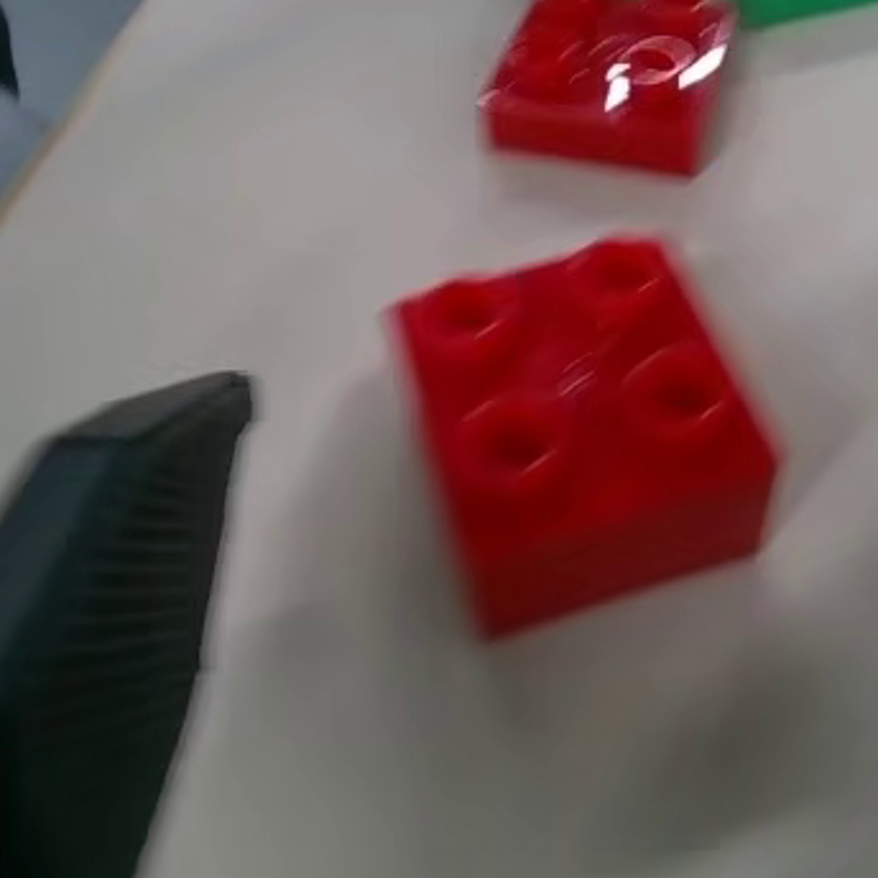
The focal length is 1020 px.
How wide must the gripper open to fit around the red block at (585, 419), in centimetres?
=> 3.0 centimetres
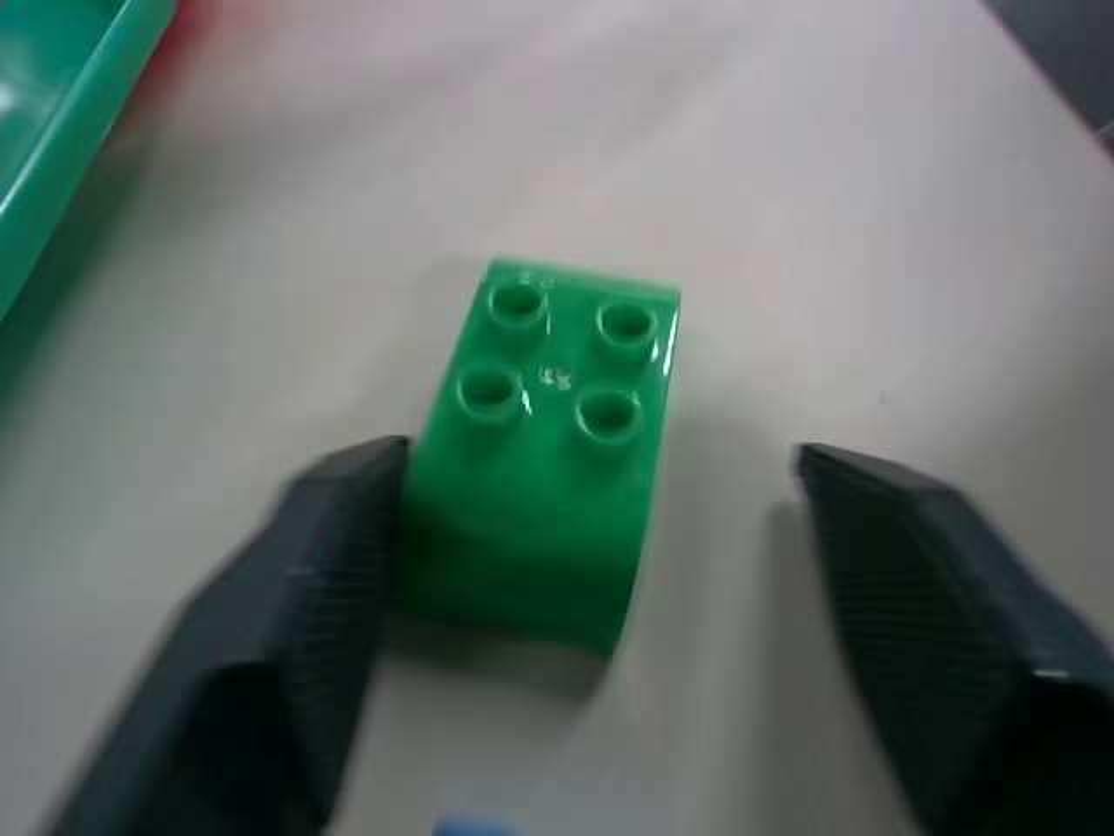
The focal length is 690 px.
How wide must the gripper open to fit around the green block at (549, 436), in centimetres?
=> 3.0 centimetres
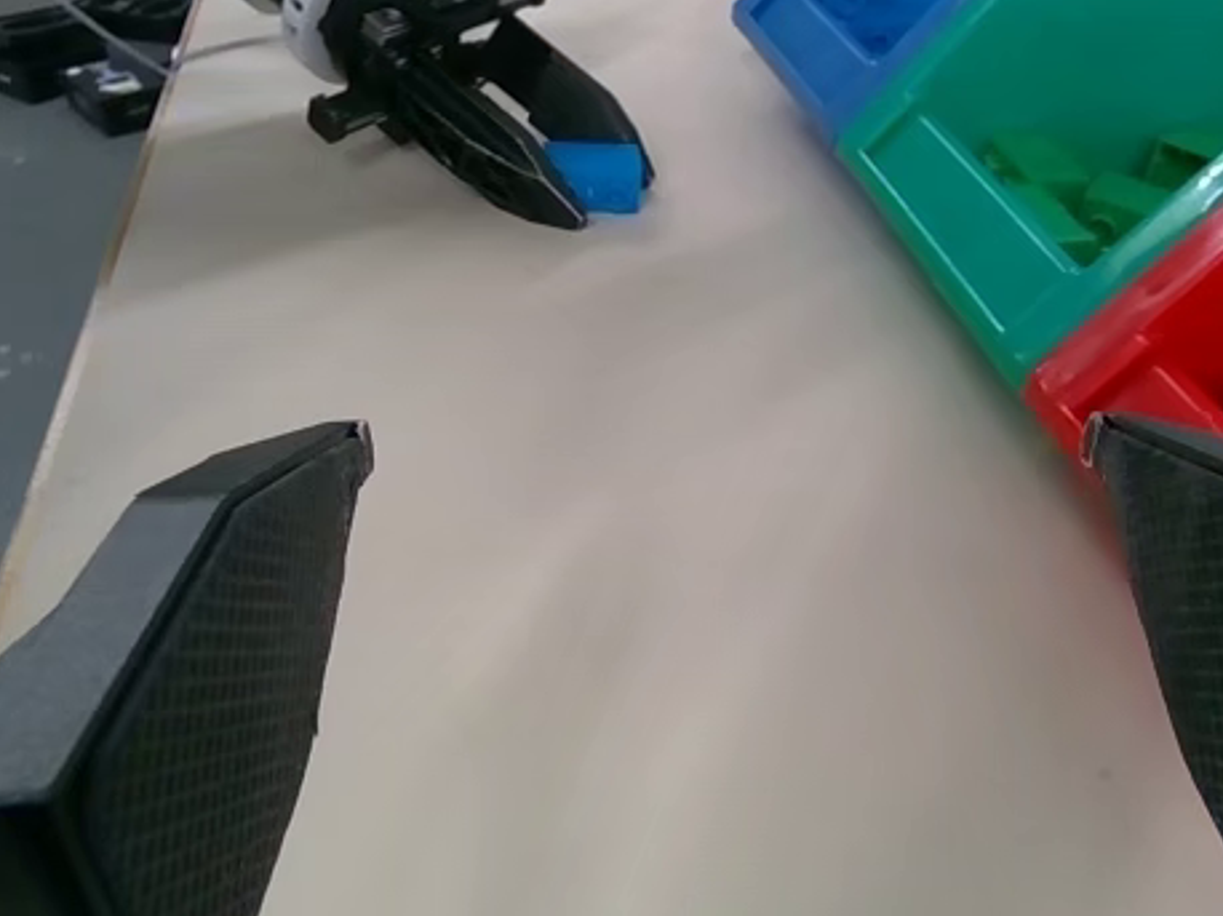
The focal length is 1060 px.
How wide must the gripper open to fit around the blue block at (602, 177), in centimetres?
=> 2.5 centimetres
